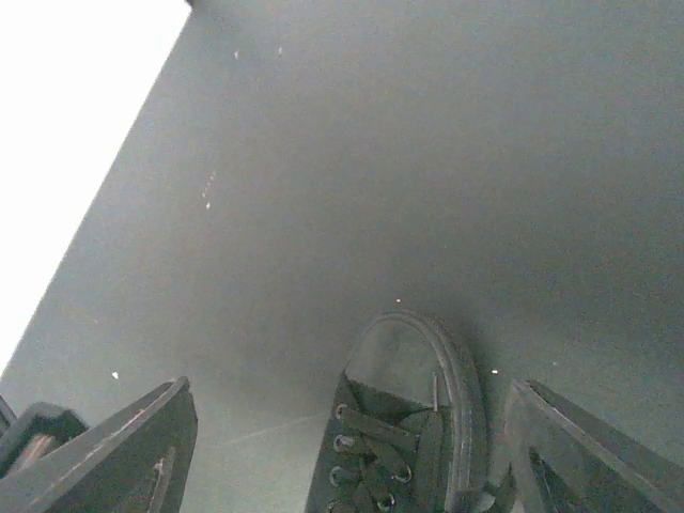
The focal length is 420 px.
> Is the spot at [377, 319] nearer than 6 inches to the camera or not? (Y/N)
N
> Straight-line distance, the spot at [456, 419] to the spot at [105, 453]? Give it in inches. Reply in plain English.
I get 7.2 inches.
> Quick one: depth of the spot at [456, 419]? Give it in inches. Reply in plain English.
It's roughly 8.3 inches from the lens.
> Is the camera more than 7 inches away from the spot at [288, 344]? (Y/N)
Y
> Work out how far the spot at [112, 60] is from the camera's viewpoint. Give it in inches. Reply in plain English.
26.2 inches from the camera.
> Length of the straight line joining the spot at [22, 386] and the spot at [288, 344]? Give it in inches. Reply in plain English.
~16.8 inches
